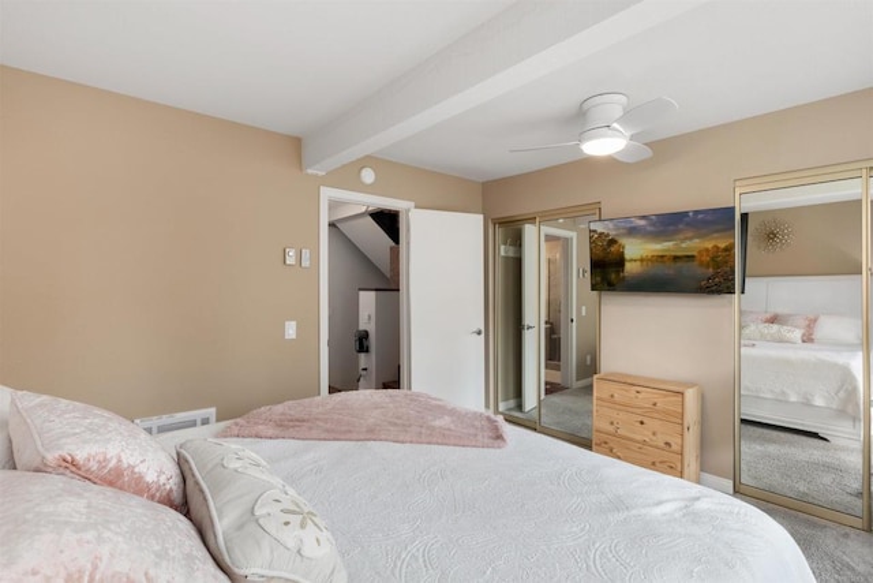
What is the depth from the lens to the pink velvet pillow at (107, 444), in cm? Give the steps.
Edge pixels: (7, 424), (180, 471)
Real span across the line of sight ~ 40.4 cm
Apparent span = sqrt((180 - 7)**2 + (471 - 424)**2) = 179 px
Focal length ~ 430 px
Distance = focal length * real span / apparent span = 430 * 40.4 / 179 = 97.1 cm
